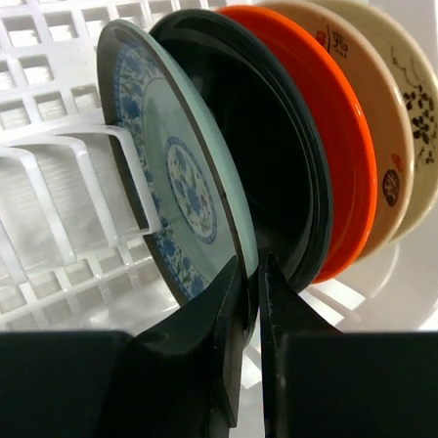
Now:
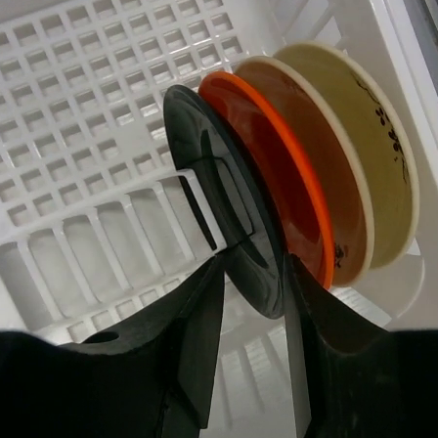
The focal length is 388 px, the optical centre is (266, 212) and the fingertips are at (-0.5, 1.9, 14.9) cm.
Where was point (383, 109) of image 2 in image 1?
[427, 91]
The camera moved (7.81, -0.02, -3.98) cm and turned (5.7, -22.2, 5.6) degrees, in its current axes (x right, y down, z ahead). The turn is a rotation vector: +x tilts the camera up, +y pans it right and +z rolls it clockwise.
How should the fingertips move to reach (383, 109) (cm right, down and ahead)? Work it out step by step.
Match in image 1: (427, 91)
Lens distortion: small
With the camera's turn undone = (427, 91) rotated by (-5.7, 22.2, -5.6) degrees = (624, 78)
Parallax in x = 624 - 383 = 241 px
Pixels from centre = 624 - 266 = 358 px
Depth = (focal length × move right - pixels from centre × move ahead) / parallax = (388 × 7.81 - 358 × (-3.98)) / 241 = (3030.28 - (-1424.84)) / 241 = 4455.12 / 241 = 18.5 cm
Right of the camera = (x - centre x) × depth / focal length = (383 - 266) × 18.5 / 388 = 5.6 cm
Down from the camera = (y - centre y) × depth / focal length = (109 - 212) × 18.5 / 388 = -4.9 cm
Offset = (right, down, depth) - fingertips = (5.6, -4.9, 18.5) - (-0.5, 1.9, 14.9) = (6.1, -6.8, 3.6) cm
Between the fingers? no
